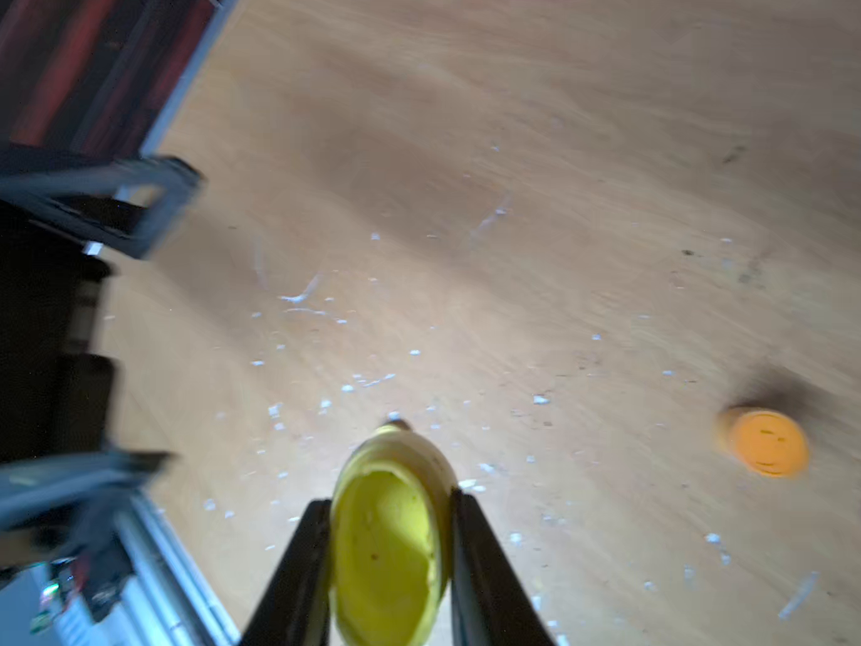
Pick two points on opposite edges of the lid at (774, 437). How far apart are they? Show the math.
Actual span ~ 3.1 cm
Edges: (752, 468), (789, 418)
Span in pixels = sqrt((789 - 752)**2 + (468 - 418)**2) = 62 px
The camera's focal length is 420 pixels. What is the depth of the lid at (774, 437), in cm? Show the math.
Distance = focal length * actual span / span in pixels = 420 * 3.1 / 62 = 21.0 cm
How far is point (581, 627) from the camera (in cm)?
26.9
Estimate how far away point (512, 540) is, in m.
0.296
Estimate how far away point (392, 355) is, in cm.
36.1
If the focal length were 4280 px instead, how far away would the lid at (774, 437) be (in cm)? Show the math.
Distance = focal length * actual span / span in pixels = 4280 * 3.1 / 62 = 214.0 cm
